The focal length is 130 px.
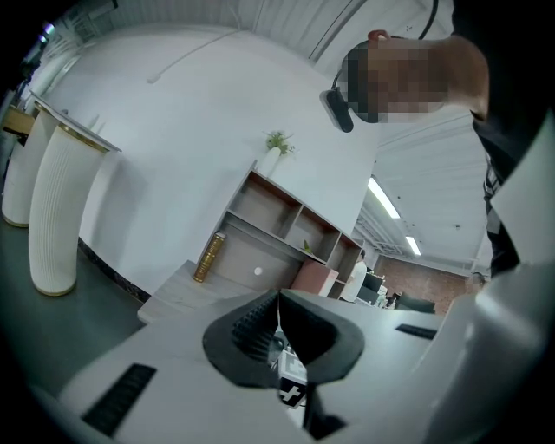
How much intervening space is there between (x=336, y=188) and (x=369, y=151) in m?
0.653

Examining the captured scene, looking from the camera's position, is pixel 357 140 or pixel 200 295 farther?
pixel 357 140

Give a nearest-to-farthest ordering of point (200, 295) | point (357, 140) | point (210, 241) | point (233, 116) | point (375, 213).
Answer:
1. point (200, 295)
2. point (210, 241)
3. point (233, 116)
4. point (357, 140)
5. point (375, 213)

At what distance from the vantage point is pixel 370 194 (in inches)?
97.50

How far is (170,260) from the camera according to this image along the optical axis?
56.6 cm

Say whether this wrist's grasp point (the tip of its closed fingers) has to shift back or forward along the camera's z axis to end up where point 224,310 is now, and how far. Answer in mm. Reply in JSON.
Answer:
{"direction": "back", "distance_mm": 39}

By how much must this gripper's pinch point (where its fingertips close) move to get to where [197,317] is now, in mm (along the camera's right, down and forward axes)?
(-55, 2, -51)

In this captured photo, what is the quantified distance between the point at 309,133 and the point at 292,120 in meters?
0.144

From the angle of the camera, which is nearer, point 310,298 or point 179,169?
point 310,298

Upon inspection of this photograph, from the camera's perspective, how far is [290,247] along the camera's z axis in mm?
750

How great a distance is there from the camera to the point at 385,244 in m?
3.810

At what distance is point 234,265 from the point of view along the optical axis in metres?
0.667

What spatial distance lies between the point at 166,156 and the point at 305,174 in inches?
32.49

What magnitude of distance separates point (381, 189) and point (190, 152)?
2.320 m

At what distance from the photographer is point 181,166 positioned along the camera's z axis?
1.850ft

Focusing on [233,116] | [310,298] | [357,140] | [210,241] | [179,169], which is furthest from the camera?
[357,140]

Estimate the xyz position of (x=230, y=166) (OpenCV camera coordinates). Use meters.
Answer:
(-0.253, -0.313, 0.645)

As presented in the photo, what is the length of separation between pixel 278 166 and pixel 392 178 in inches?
89.99

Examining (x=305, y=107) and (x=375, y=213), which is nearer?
(x=305, y=107)

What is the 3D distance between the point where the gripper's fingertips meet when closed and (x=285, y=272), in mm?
704

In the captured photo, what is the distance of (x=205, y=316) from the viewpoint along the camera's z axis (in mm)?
61

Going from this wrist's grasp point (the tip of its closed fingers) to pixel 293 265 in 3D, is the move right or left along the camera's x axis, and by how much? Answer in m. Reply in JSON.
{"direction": "right", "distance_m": 0.094}

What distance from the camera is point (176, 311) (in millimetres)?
261

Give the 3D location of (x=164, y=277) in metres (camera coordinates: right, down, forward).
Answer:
(-0.622, 0.298, 0.553)

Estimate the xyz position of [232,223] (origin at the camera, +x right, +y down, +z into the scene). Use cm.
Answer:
(-22.8, -0.4, 64.8)

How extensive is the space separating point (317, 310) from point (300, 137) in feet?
3.105

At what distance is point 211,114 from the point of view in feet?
1.912
